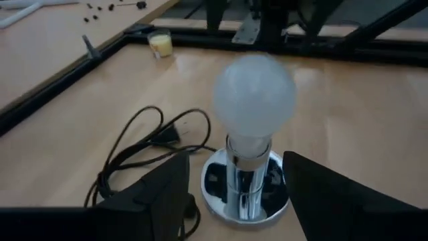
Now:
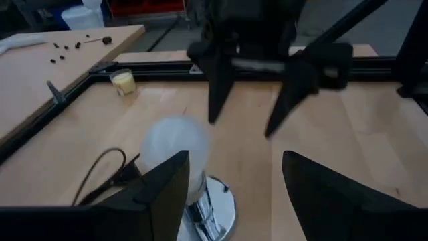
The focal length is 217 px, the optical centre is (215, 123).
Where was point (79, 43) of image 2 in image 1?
[112, 5]
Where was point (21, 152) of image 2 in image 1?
[54, 103]
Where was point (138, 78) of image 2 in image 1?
[174, 43]
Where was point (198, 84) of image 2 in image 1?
[238, 54]
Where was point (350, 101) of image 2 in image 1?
[419, 87]
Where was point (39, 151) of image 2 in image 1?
[71, 104]
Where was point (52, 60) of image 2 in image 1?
[85, 19]
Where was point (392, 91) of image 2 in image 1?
out of view
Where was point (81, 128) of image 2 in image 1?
[114, 86]
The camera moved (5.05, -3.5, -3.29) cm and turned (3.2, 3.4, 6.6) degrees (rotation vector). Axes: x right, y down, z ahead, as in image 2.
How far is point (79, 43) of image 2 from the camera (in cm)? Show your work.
In image 1: (112, 5)
Lens distortion: small
With the camera's turn undone = (112, 5) rotated by (-3.2, -3.4, -6.6) degrees = (86, 30)
Parallax in y = 30 - 43 = -13 px
Pixels from centre = 30 - 123 = -93 px
Depth = (focal length × move down - pixels from centre × move ahead) / parallax = (217 × (-3.5) - (-93) × (-3.29)) / (-13) = (-759.5 - 305.97) / (-13) = -1065.47 / (-13) = 82.0 cm
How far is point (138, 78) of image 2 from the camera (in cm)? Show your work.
In image 1: (174, 43)
Lens distortion: small
With the camera's turn undone = (174, 43) rotated by (-3.2, -3.4, -6.6) degrees = (153, 61)
Parallax in y = 61 - 78 = -17 px
Pixels from centre = 61 - 123 = -62 px
Depth = (focal length × move down - pixels from centre × move ahead) / parallax = (217 × (-3.5) - (-62) × (-3.29)) / (-17) = (-759.5 - 203.98) / (-17) = -963.48 / (-17) = 56.7 cm
